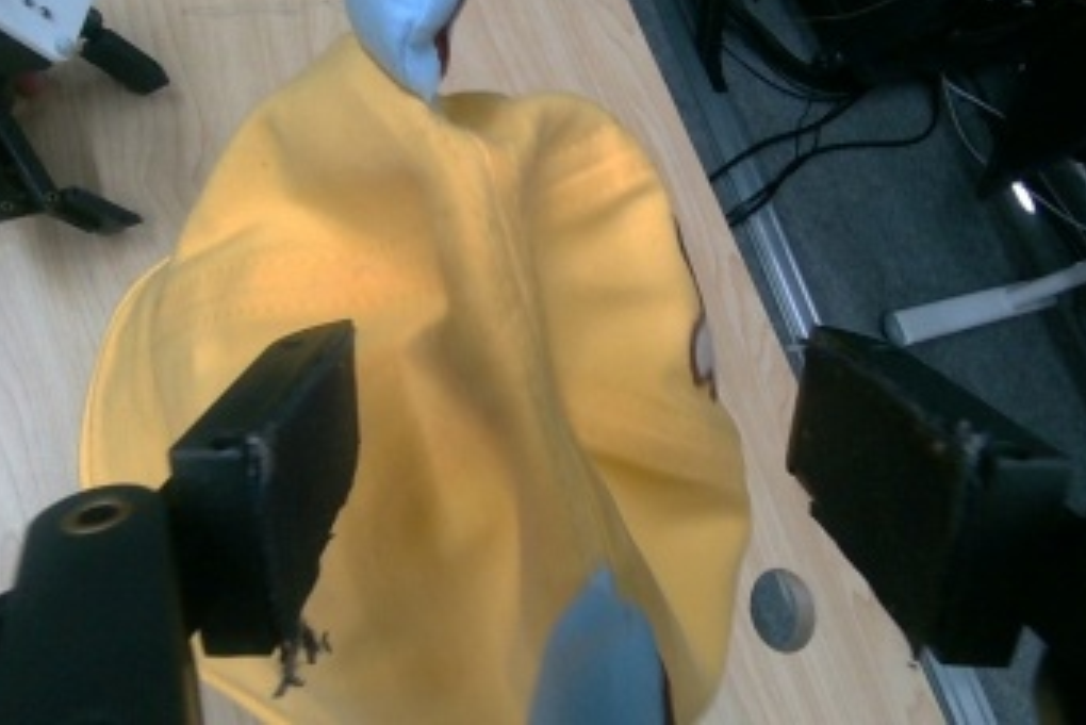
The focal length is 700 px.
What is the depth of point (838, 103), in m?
1.56
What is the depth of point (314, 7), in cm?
47.0
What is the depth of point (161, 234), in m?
0.39
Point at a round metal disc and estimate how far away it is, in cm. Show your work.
Position in the image: (784, 611)
Edges: (784, 570), (784, 653)
Size in the image = 653 - 570 = 83 px
Physical size ≈ 5.0 cm
Distance from the camera = focal length × physical size / size in the image = 700 × 5.0 / 83 = 42.2 cm
